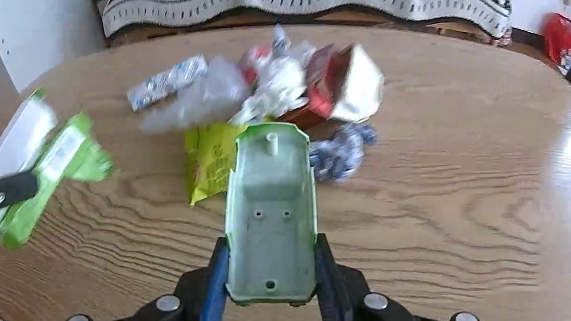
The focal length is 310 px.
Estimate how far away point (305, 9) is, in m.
0.962
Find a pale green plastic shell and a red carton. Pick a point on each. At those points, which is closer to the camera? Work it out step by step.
Pale green plastic shell: pixel (271, 214), depth ≈ 12.3 cm
Red carton: pixel (330, 80), depth ≈ 26.3 cm
Depths: 12.3 < 26.3
Answer: pale green plastic shell
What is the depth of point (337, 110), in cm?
26.1
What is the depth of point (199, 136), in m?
0.256
